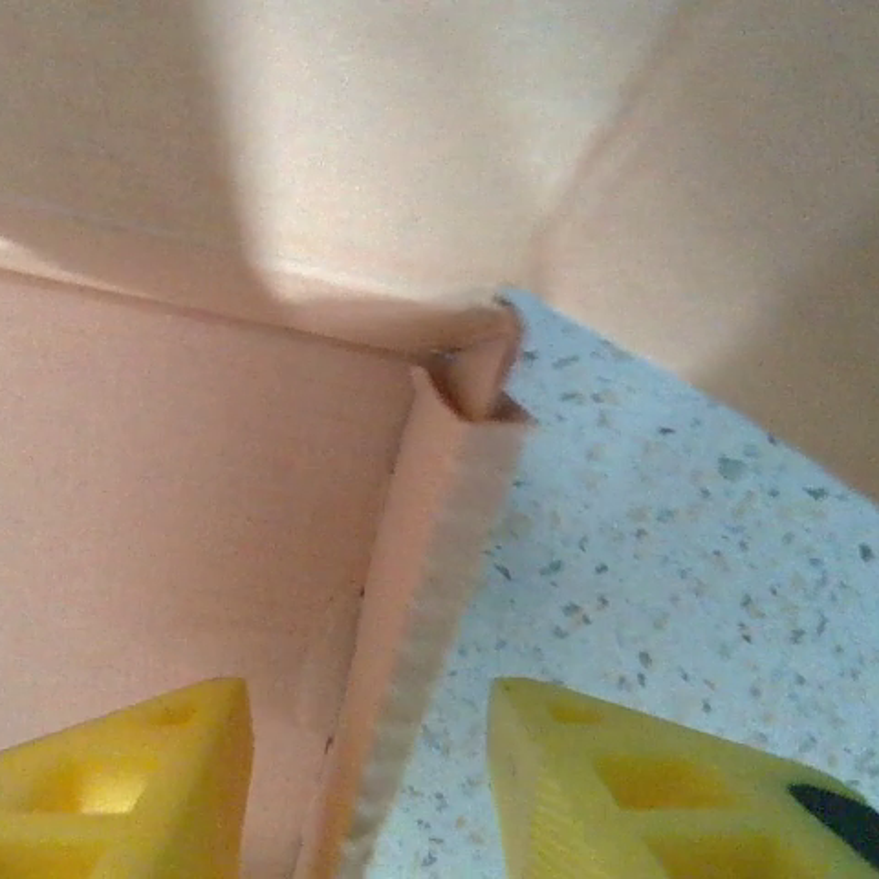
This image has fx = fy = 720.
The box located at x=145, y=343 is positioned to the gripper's left.
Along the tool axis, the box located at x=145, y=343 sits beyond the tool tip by 0.9in.
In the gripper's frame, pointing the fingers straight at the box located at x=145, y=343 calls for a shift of 1.2in to the left and 1.7in up.
